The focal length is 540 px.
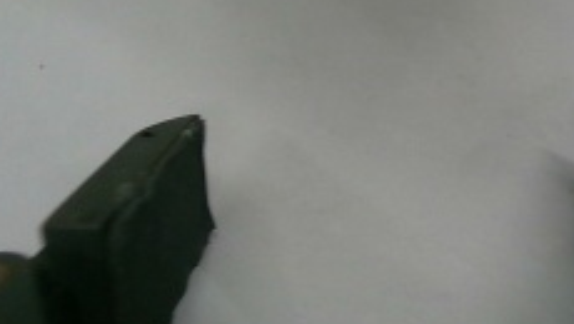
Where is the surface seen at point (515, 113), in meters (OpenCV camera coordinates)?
(0.048, -0.010, 0.109)

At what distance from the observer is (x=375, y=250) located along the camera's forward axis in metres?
0.104

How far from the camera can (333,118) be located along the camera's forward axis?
0.115 meters

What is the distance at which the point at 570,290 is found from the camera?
96 mm

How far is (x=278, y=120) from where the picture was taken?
11.6cm

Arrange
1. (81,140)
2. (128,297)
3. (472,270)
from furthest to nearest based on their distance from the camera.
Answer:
1. (81,140)
2. (472,270)
3. (128,297)

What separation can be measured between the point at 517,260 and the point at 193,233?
59 mm

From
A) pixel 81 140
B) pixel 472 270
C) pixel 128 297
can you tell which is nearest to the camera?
pixel 128 297

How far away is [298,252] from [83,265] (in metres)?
0.048

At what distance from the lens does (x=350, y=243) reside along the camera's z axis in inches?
4.12

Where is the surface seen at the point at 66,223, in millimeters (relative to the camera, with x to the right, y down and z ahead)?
(-25, 7, 65)

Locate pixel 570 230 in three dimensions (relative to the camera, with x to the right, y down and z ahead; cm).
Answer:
(5.5, 1.3, 10.0)

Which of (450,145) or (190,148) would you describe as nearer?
(190,148)

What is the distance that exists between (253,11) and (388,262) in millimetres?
65

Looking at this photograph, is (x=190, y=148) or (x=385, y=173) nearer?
(x=190, y=148)

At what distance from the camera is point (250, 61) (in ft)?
0.400

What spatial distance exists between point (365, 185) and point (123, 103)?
0.056m

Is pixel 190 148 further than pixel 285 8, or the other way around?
pixel 285 8

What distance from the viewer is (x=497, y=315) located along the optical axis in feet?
0.317

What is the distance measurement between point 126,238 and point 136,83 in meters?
0.064

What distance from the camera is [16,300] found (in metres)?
0.060

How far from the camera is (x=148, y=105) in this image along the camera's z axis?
12.1 cm

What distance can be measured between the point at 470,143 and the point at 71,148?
0.083 meters
